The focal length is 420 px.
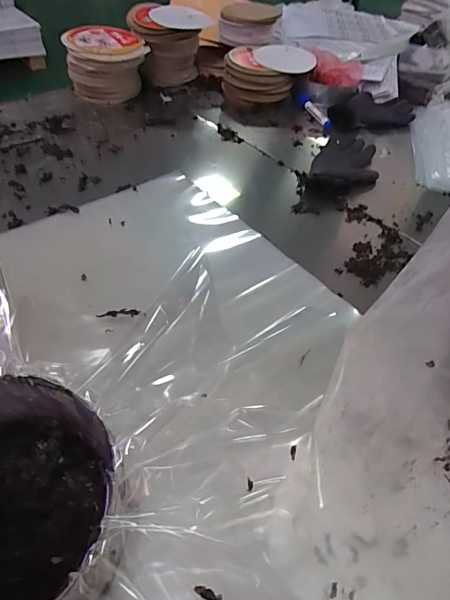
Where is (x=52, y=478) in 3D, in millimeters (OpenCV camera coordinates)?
(-154, 160, 375)

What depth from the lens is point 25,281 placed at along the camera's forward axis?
53.2cm

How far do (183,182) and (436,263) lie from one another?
0.461 meters

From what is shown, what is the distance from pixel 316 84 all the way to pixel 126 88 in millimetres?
405

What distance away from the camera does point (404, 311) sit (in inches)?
13.05

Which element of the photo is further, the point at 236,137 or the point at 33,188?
the point at 236,137

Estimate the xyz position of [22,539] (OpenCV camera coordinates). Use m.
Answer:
(-0.165, 0.196, 0.344)

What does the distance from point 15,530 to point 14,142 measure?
66.5 centimetres

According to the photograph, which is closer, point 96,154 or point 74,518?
point 74,518

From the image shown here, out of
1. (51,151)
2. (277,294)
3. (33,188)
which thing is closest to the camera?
(277,294)

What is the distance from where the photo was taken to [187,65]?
926 mm

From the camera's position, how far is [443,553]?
1.178ft

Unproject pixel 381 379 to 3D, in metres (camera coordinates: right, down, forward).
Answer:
(0.128, 0.064, 0.339)

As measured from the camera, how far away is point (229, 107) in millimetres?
906

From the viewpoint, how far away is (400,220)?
0.696m

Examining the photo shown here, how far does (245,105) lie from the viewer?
0.905 m

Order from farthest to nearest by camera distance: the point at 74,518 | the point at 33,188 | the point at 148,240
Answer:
1. the point at 33,188
2. the point at 148,240
3. the point at 74,518

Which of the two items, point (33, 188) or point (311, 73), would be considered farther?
point (311, 73)

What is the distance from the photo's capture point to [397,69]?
3.136 feet

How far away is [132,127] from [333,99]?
17.74 inches

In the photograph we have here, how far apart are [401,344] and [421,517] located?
0.167m

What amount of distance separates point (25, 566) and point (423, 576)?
1.063 feet

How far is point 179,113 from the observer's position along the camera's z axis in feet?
2.886
